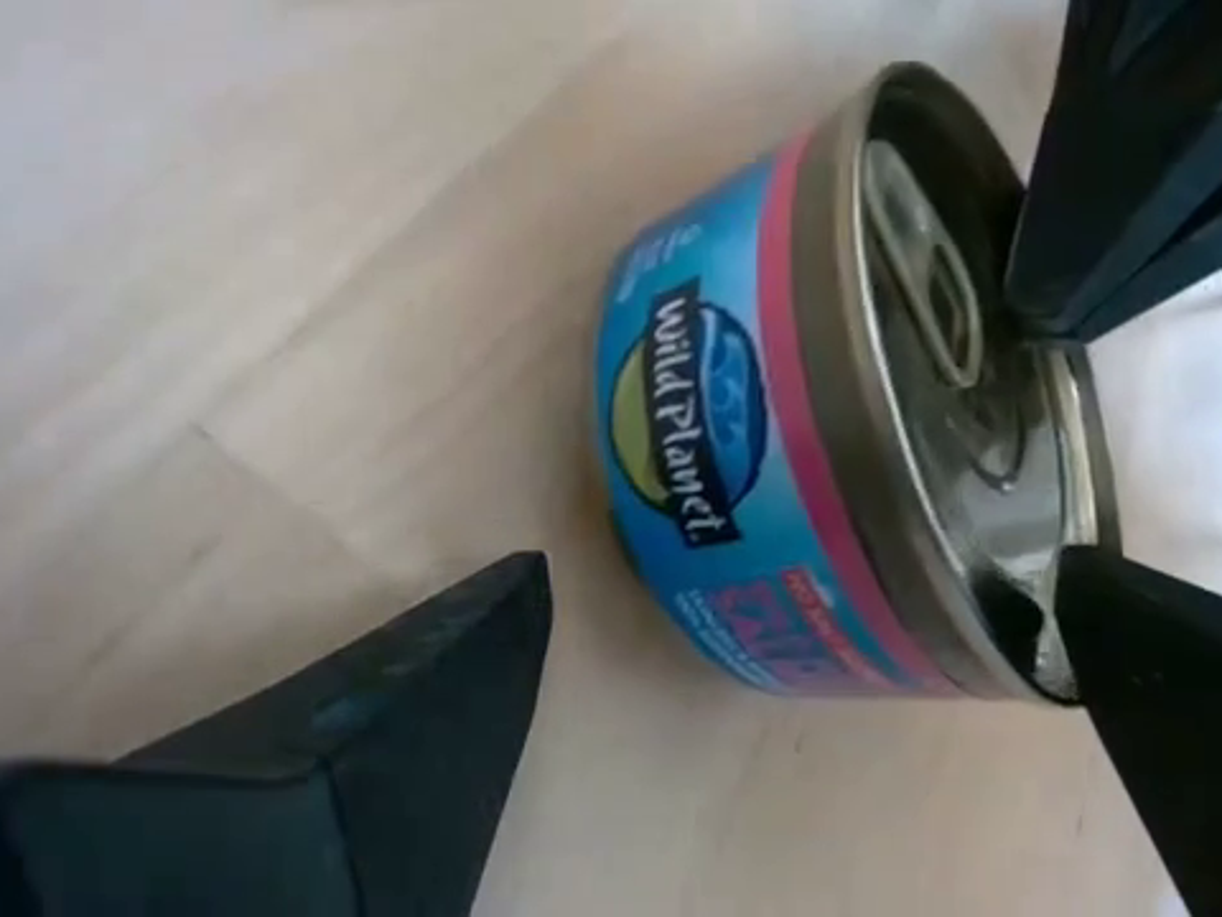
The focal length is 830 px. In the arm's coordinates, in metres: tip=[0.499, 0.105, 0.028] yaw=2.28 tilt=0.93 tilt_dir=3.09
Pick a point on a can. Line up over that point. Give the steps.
Can: at (854, 447)
Spot straight below the gripper: (796, 599)
Gap right in the image: about -0.010 m (measured parallel to the ground, though from here the point appears right of the landing spot)
Gap up in the image: about 0.014 m
Image right, in the arm's axes = (cos(yaw), sin(yaw)) = (cos(2.28), sin(2.28)) = (-0.651, 0.759)
Image up, in the arm's axes = (-sin(yaw), cos(yaw)) = (-0.759, -0.651)
Move = gap right * image right + gap up * image up = -0.010 * (-0.651, 0.759) + 0.014 * (-0.759, -0.651) = (-0.004, -0.017) m
New position = tip + move = (0.499, 0.105) + (-0.004, -0.017) = (0.495, 0.088) m
Distance to move = sqrt((-0.004)^2 + (-0.017)^2) = 0.017 m
Lined up to begin with (within 0.02 m)? 0.017 < 0.02, so yes
